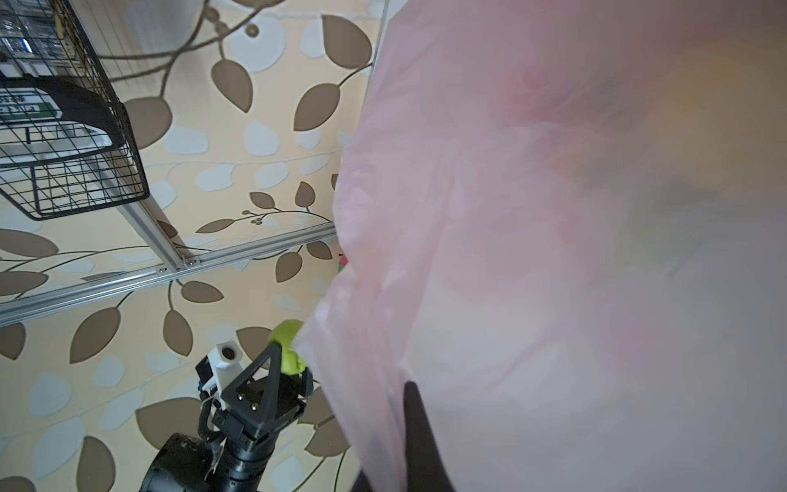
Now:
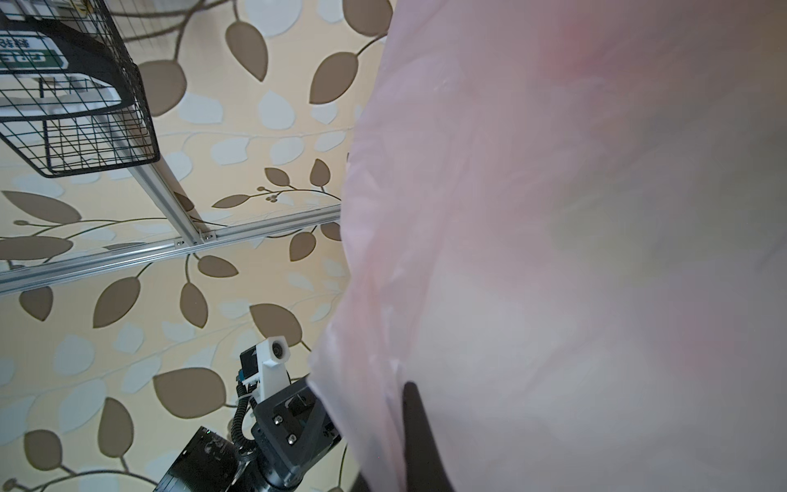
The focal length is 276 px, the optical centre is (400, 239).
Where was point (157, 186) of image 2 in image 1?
[139, 215]
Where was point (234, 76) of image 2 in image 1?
[219, 109]
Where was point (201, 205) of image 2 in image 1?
[185, 231]
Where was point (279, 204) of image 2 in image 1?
[264, 226]
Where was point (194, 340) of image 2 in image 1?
[179, 369]
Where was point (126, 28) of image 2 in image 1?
[112, 69]
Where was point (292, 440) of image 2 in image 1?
moved
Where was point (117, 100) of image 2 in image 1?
[108, 143]
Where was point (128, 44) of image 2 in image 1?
[115, 84]
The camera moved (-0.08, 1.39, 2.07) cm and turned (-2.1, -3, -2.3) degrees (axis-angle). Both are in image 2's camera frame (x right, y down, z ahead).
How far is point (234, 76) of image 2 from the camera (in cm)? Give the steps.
In image 1: (219, 109)
Lens distortion: small, but non-square pixels can throw off triangulation
Depth ≈ 42.5 cm
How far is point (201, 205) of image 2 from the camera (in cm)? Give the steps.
In image 1: (185, 231)
Lens distortion: small
Corrected for the turn = (185, 231) rotated by (2.1, 3, 2.3) degrees = (208, 213)
Shift in y = 213 - 205 = 8 px, too small to triangulate
Depth ≈ 63.5 cm
